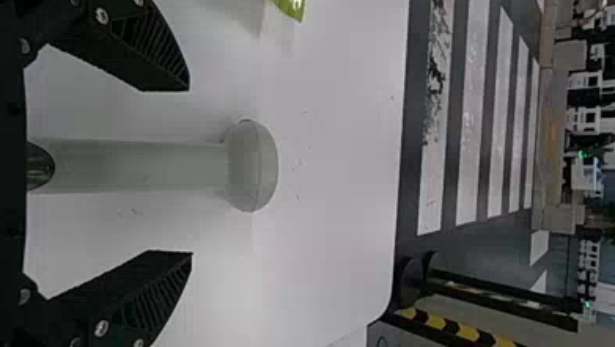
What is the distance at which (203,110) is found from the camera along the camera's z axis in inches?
10.82

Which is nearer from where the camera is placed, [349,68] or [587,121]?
[349,68]

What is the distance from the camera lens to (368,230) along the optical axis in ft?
1.527

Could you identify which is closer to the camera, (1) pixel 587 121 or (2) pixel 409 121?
(2) pixel 409 121

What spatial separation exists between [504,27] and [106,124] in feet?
14.349

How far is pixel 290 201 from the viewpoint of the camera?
35.5 cm

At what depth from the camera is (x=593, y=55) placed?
678.1cm

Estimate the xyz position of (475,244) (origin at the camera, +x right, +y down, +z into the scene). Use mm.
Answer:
(1634, 688, 3288)

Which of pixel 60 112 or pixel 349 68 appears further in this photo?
pixel 349 68

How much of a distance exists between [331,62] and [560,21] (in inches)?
274.05

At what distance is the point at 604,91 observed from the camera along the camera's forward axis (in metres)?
7.216

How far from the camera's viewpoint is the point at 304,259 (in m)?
0.375

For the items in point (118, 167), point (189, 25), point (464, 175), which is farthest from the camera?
point (464, 175)

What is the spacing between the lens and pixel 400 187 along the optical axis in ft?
6.860

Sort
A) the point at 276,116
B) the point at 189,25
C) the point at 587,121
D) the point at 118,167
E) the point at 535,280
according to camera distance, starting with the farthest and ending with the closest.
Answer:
the point at 587,121 → the point at 535,280 → the point at 276,116 → the point at 189,25 → the point at 118,167

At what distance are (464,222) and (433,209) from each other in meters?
0.745

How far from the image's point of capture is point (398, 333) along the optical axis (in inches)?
85.32

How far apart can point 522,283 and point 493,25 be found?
394.2 centimetres

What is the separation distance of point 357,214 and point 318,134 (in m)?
0.128

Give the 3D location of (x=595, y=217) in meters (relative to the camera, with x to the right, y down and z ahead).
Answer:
(9.208, 1.412, 10.721)

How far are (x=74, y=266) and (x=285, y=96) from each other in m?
0.222

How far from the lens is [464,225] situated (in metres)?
3.023

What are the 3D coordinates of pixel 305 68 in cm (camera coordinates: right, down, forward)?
(-0.2, -11.1, 35.9)
